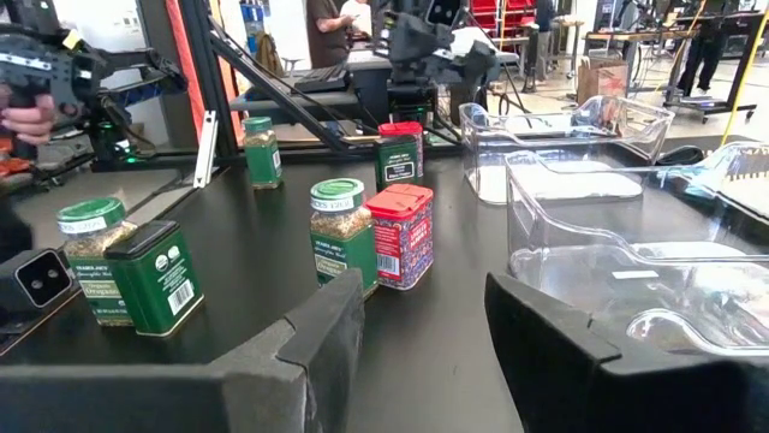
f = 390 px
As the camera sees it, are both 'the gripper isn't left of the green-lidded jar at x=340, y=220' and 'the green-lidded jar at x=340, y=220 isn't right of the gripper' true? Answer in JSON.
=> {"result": "yes"}
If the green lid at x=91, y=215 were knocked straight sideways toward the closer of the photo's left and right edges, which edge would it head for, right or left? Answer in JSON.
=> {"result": "left"}
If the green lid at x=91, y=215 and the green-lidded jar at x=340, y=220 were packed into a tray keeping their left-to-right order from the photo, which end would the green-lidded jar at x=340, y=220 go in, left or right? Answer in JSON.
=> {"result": "right"}
